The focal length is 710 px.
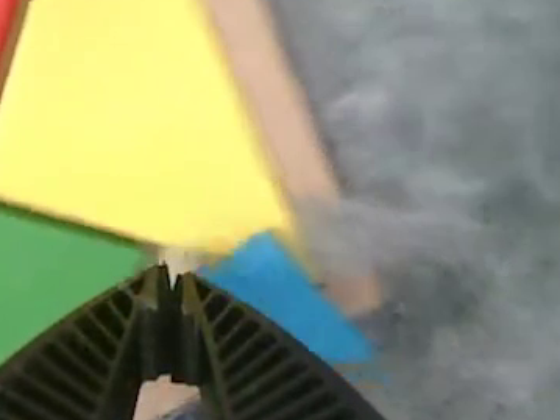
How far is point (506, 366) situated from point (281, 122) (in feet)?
0.279

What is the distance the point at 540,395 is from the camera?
18.1cm

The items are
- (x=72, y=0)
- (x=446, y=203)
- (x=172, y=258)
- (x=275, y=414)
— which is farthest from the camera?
(x=446, y=203)

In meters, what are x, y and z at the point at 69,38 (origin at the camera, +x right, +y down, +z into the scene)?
(-0.037, -0.030, 0.120)

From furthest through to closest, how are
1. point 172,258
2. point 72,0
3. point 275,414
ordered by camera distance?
point 172,258, point 72,0, point 275,414

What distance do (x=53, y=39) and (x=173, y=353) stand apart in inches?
2.28

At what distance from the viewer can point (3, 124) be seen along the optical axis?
0.121m

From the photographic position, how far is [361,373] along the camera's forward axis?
0.168 meters

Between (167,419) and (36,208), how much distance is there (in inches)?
2.33

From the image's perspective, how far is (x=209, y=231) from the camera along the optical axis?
138 millimetres

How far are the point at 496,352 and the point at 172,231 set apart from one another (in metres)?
0.086

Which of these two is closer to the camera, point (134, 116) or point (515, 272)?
point (134, 116)

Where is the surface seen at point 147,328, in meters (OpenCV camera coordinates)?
(-0.021, 0.019, 0.111)

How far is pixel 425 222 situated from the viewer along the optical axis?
159 millimetres

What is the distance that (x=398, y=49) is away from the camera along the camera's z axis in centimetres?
14.6

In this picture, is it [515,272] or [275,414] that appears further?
[515,272]

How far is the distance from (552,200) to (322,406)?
0.302ft

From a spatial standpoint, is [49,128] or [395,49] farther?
[395,49]

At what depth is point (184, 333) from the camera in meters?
0.115

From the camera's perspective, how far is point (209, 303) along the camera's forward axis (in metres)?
0.116

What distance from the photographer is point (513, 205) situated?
6.43 inches

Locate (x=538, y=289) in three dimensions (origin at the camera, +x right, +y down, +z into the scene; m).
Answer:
(0.059, 0.018, 0.172)
